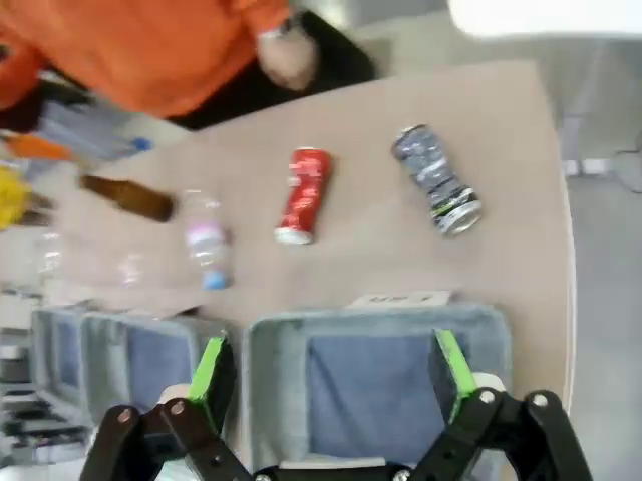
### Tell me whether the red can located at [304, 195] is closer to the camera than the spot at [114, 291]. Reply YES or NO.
YES

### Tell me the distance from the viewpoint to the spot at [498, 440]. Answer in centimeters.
9

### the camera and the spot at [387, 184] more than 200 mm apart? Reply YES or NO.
YES

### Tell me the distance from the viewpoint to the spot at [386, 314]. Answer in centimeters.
35

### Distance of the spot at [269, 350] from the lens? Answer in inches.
18

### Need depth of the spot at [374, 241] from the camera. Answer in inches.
18

